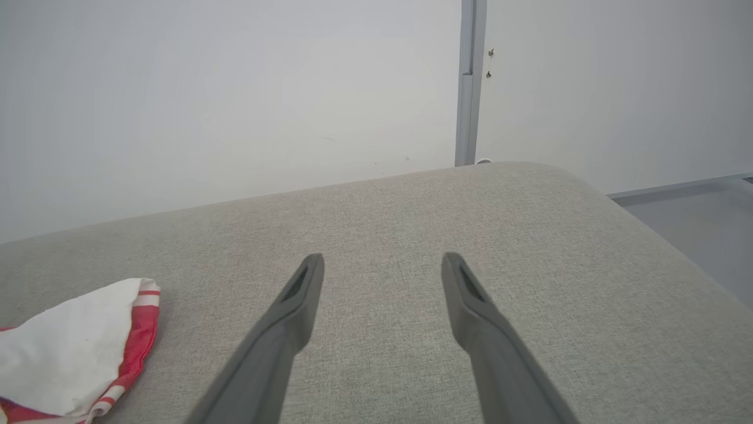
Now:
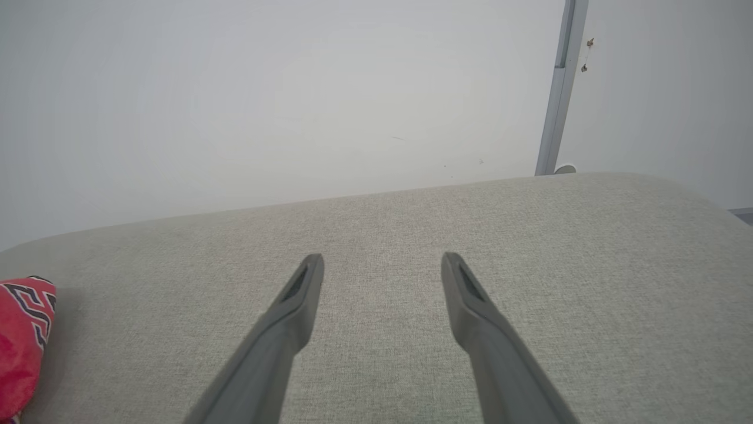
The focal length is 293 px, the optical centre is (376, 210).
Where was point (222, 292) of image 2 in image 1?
[159, 278]
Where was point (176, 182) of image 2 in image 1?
[112, 188]
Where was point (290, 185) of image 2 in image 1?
[231, 186]
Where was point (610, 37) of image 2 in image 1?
[508, 48]
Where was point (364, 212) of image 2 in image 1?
[294, 204]
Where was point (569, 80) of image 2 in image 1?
[477, 86]
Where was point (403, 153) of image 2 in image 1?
[336, 152]
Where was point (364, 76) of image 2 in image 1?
[294, 83]
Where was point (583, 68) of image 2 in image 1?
[488, 75]
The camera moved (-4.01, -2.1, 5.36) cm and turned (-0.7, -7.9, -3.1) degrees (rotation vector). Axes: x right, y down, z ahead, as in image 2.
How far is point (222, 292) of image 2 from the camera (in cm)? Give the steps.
Match in image 1: (159, 278)
Lens distortion: small
Without the rotation = (159, 278) rotated by (0.7, 7.9, 3.1) degrees = (214, 259)
Parallax in y = 259 − 292 = -33 px
Pixels from centre = 259 − 210 = 49 px
Depth = (focal length × move down − pixels from centre × move ahead) / parallax = (293 × (-2.1) − 49 × 5.36) / (-33) = (-615.3 − 262.64) / (-33) = -877.94 / (-33) = 26.6 cm
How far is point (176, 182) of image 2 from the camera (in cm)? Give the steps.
Match in image 1: (112, 188)
Lens distortion: too large to triangulate
Depth by eye ≈ 55.7 cm
